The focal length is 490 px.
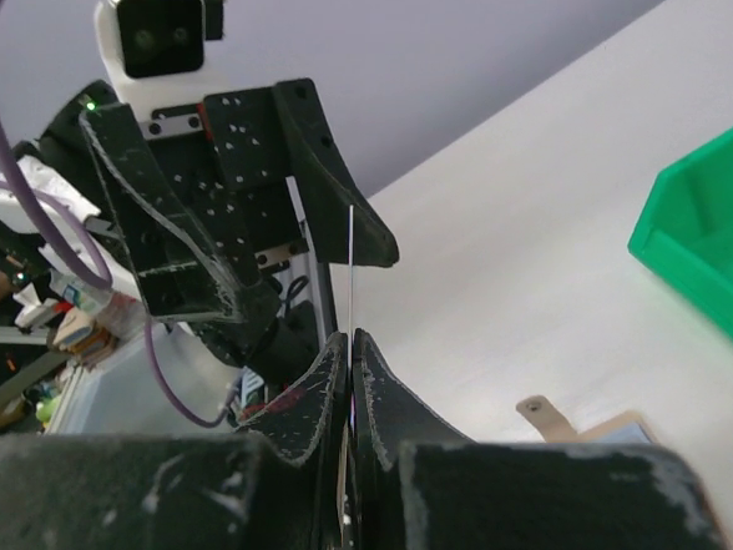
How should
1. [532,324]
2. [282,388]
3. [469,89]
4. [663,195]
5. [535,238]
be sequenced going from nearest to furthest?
[663,195]
[532,324]
[535,238]
[282,388]
[469,89]

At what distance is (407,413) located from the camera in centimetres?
8.7

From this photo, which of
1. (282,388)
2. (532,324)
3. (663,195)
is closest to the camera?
(663,195)

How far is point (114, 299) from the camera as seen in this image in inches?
34.07

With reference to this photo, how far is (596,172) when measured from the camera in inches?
19.49

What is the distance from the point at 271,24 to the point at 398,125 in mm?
227

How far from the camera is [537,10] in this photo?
675 millimetres

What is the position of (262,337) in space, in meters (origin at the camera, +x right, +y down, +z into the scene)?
(-0.105, 0.063, 0.491)

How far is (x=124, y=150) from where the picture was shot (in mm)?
209

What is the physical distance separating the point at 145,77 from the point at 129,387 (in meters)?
0.657

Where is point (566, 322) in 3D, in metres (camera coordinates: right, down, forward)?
(0.166, 0.039, 0.404)

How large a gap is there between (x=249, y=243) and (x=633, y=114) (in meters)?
0.467

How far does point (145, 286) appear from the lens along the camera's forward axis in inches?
8.82

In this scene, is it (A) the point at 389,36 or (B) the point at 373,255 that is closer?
(B) the point at 373,255

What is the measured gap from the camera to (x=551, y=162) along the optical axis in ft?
1.787

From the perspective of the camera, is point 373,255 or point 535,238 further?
point 535,238

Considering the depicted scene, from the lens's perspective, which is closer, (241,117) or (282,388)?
(241,117)

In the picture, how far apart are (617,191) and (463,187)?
19.3 cm

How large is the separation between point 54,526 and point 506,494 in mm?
29

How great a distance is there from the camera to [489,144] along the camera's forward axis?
0.642m

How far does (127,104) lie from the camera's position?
0.714ft

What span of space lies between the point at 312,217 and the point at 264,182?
31 mm

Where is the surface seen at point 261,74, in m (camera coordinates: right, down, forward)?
(-0.146, -0.278, 0.675)
